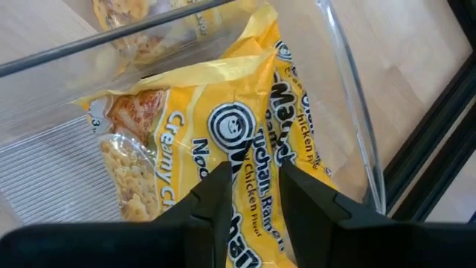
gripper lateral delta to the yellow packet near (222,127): Left: 1.8 centimetres
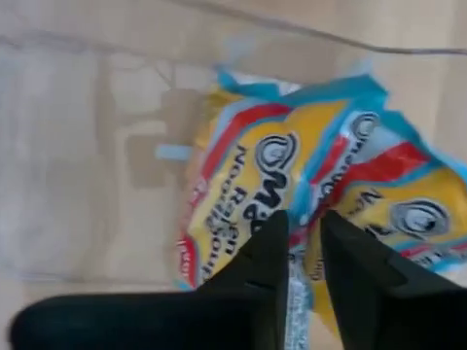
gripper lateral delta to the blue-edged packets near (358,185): Right: 2.6 centimetres
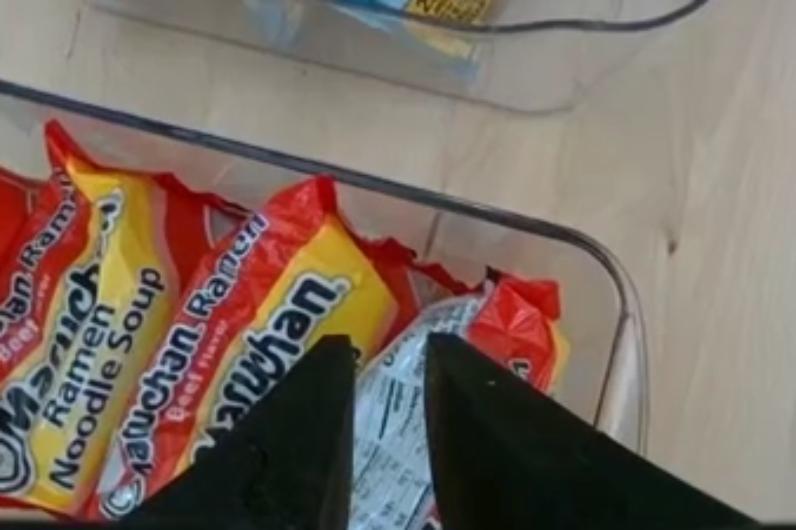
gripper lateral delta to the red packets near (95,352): Left: 7.4 centimetres
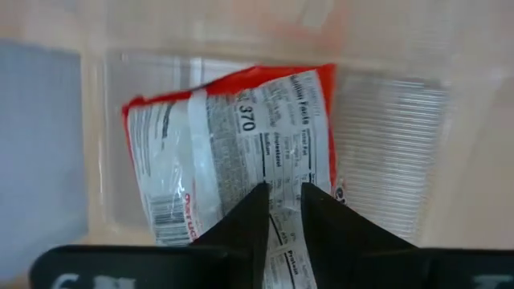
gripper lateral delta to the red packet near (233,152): Left: 2.1 centimetres
